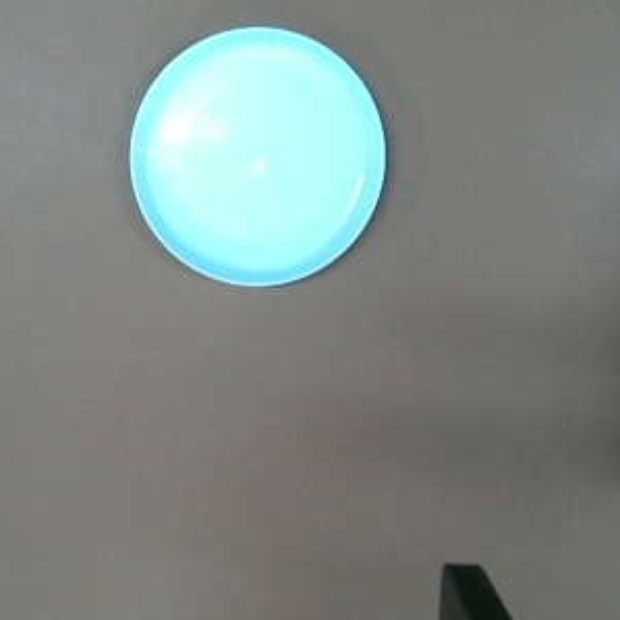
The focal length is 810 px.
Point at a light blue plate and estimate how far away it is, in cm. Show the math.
Position in the image: (258, 139)
Edges: (258, 27), (258, 285)
Apparent span = 285 - 27 = 258 px
Physical span ~ 18.5 cm
Depth = focal length * physical span / apparent span = 810 * 18.5 / 258 = 58.1 cm
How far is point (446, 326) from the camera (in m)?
0.611
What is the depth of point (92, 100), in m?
0.600
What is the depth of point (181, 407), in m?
0.629
